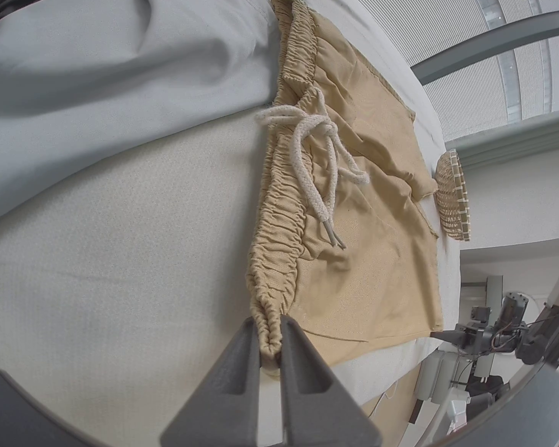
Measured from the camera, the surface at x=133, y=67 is sixty-five millimetres away.
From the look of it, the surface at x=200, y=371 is ninety-nine millimetres from the camera.
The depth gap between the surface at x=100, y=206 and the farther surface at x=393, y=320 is one hundred sixty-one millimetres.
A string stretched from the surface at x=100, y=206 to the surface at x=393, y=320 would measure three hundred twenty-eight millimetres.
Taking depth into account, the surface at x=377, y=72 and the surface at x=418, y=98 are five hundred seventy-four millimetres apart.
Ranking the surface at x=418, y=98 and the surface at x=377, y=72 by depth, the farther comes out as the surface at x=418, y=98.
